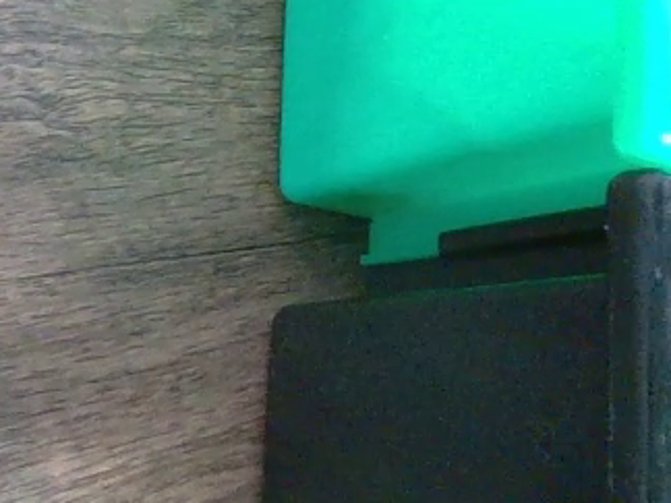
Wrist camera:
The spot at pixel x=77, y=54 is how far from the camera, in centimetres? roughly 13.2 cm
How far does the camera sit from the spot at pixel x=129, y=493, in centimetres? roughly 12.9 cm
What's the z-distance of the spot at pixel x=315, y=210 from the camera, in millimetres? roughly 161 mm
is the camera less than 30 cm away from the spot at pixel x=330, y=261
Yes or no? yes
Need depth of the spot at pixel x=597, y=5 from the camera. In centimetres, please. roughly 10.5 cm
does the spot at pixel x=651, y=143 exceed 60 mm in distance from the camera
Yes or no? yes
